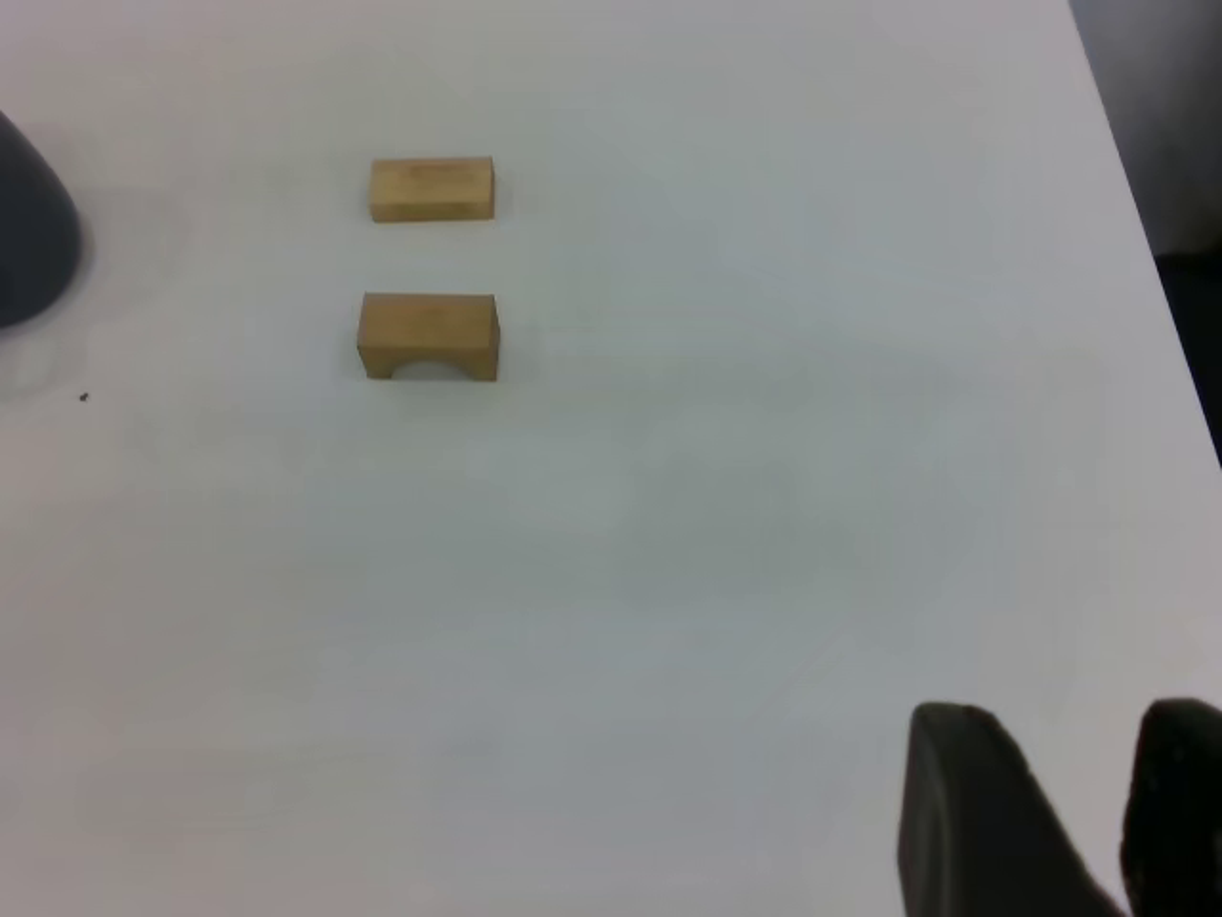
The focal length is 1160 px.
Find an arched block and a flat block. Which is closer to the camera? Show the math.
Arched block: at (428, 333), depth ≈ 52.9 cm
Flat block: at (432, 191), depth ≈ 58.9 cm
Compare the depths: 52.9 < 58.9
Closer: arched block
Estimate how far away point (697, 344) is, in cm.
56.3
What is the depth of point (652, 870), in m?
0.45
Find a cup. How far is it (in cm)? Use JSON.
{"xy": [29, 232], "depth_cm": 54.2}
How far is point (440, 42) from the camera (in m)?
0.66
